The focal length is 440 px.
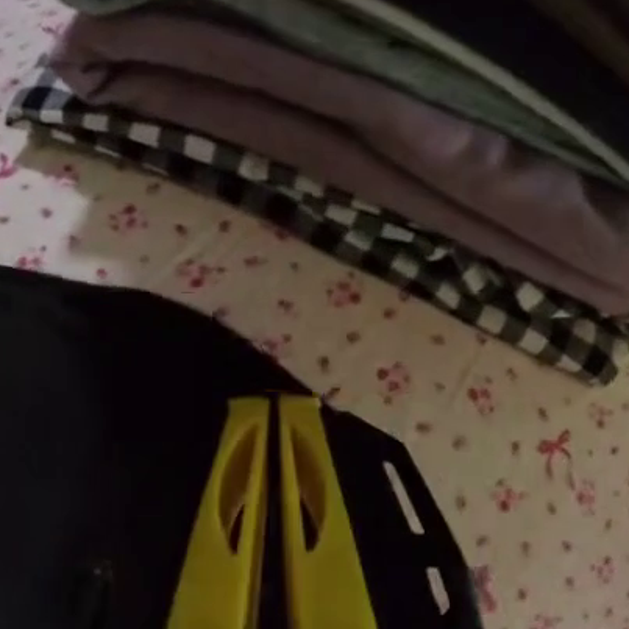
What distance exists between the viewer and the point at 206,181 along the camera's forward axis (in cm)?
21.6

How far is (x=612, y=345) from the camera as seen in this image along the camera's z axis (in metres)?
0.221

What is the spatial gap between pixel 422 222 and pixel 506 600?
191 millimetres

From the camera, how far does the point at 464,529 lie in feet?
0.629

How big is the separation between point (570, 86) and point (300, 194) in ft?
0.411

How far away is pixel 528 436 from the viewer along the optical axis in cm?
21.6

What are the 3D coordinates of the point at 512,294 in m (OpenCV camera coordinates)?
(0.101, -0.013, 0.215)

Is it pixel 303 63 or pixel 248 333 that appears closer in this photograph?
pixel 303 63

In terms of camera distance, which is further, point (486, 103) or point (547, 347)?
point (547, 347)

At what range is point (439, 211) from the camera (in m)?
0.187

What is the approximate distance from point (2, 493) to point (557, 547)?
284mm

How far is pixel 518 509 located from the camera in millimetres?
201

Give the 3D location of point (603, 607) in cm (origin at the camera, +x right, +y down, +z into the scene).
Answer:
(18.1, 16.1, 19.1)

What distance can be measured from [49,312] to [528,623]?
0.292m

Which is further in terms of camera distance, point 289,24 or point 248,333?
point 248,333

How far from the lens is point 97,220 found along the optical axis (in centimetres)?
21.0

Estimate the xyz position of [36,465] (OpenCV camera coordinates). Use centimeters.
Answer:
(-12.1, 6.2, 15.7)

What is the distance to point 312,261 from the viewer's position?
225 mm

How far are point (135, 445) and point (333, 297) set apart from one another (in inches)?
4.65

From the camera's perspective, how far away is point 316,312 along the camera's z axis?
215mm

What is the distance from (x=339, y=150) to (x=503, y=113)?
6.8 cm
